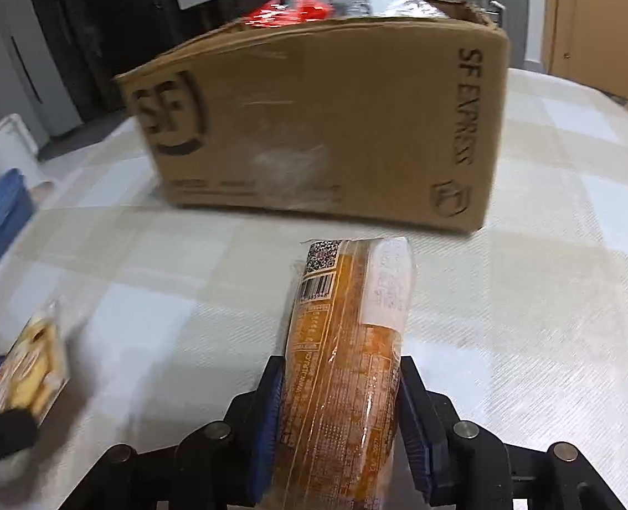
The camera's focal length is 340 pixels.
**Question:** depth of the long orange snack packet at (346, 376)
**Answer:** 96 millimeters.

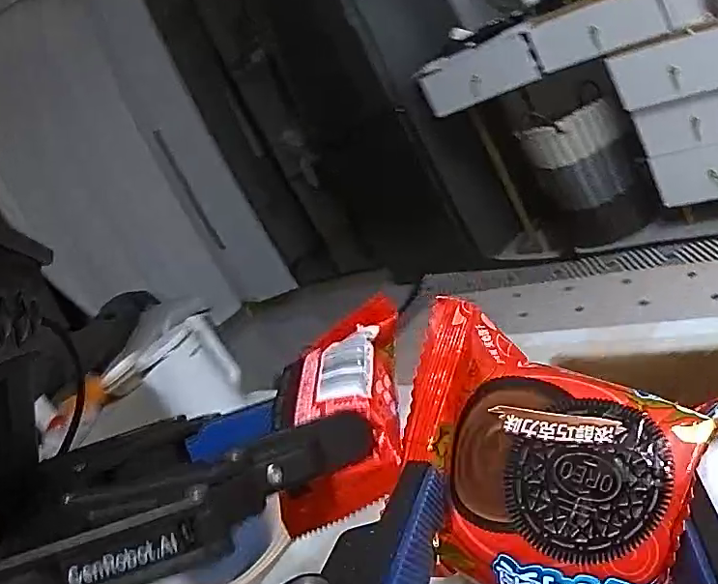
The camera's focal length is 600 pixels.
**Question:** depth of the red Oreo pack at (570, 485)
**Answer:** 93 millimeters.

